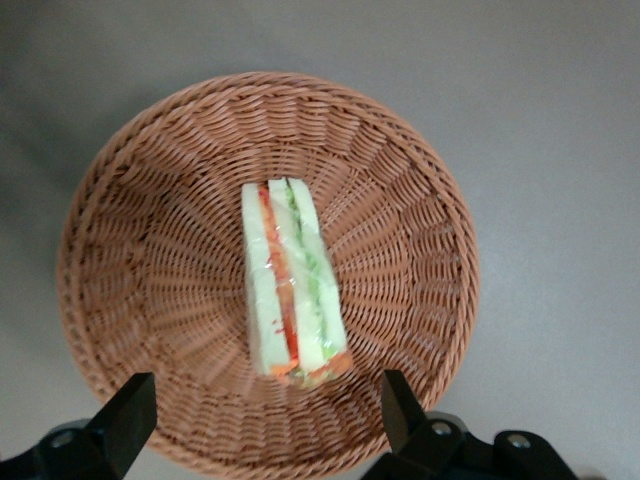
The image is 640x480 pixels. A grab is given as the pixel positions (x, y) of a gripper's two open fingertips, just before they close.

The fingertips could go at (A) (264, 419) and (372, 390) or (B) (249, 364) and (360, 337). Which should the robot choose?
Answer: B

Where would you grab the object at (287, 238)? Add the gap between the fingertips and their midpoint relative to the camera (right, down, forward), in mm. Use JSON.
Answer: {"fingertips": [[232, 308], [365, 307]], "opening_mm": 75, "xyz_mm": [-13, 36, 220]}

